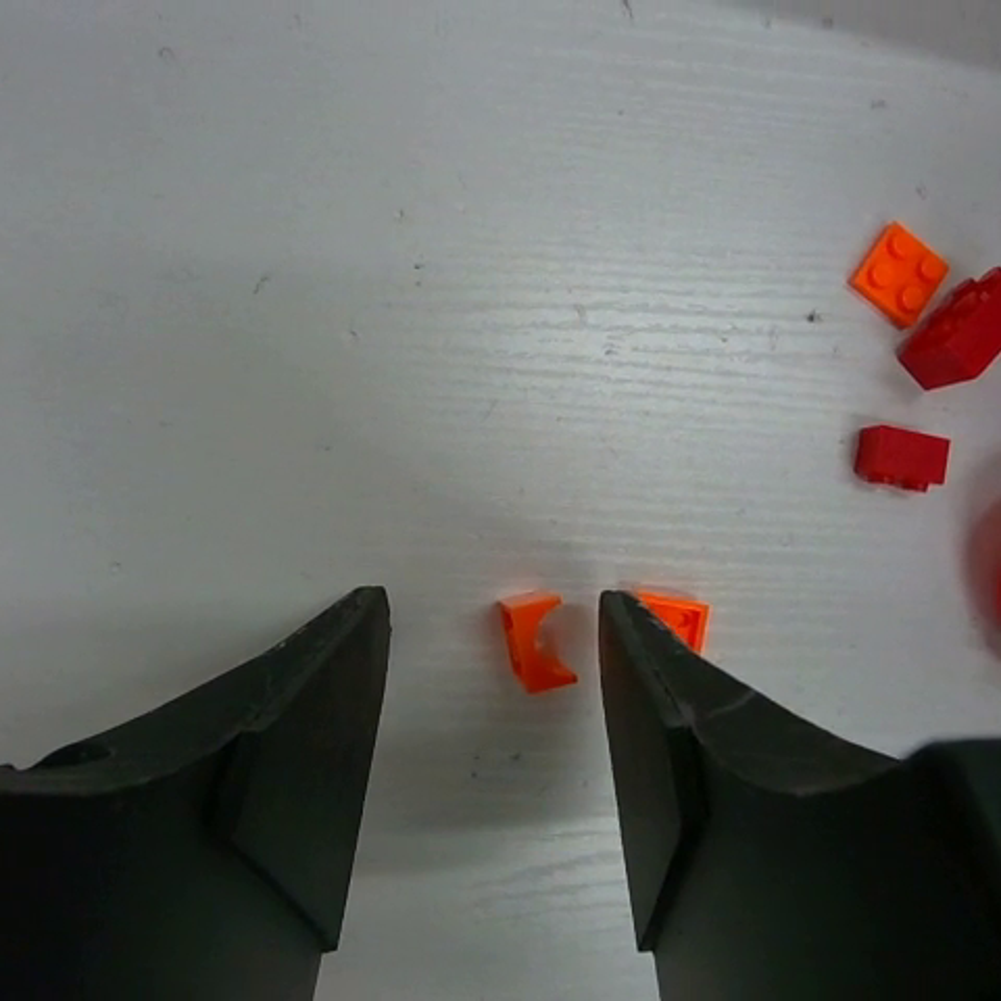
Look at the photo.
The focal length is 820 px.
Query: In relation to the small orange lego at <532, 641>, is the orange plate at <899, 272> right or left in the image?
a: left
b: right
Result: b
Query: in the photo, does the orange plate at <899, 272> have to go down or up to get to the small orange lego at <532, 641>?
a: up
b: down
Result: b
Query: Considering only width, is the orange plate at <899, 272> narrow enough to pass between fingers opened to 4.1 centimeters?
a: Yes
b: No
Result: a
